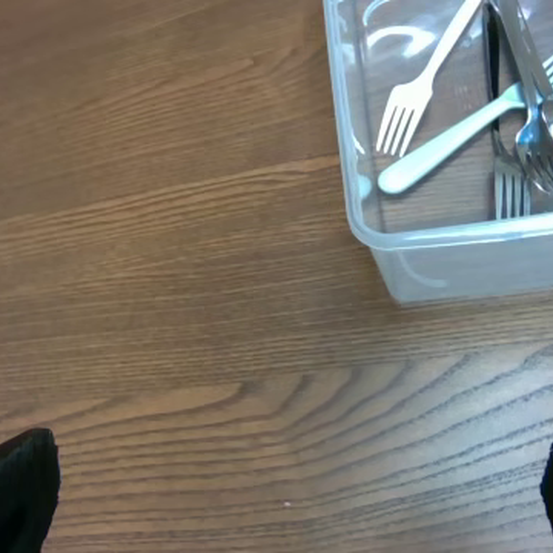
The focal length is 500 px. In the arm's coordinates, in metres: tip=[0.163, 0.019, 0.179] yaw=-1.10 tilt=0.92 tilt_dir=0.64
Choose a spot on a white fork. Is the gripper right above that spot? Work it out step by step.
White fork: pixel (410, 97)
Where the gripper would land: (381, 494)
Offset right in the picture ≈ 0.038 m
Offset up in the picture ≈ 0.250 m
Picture right, in the arm's axes = (cos(yaw), sin(yaw)) = (cos(-1.10), sin(-1.10)) = (0.454, -0.891)
Picture up, in the arm's axes = (-sin(yaw), cos(yaw)) = (0.891, 0.454)
Move = offset right * picture right + offset up * picture up = 0.038 * (0.454, -0.891) + 0.250 * (0.891, 0.454) = (0.240, 0.080) m
Target = tip + move = (0.163, 0.019) + (0.240, 0.080) = (0.403, 0.099) m
Distance to move = sqrt(0.240^2 + 0.080^2) = 0.253 m
Lined up (within 0.02 m)? 0.253 >= 0.02, so no
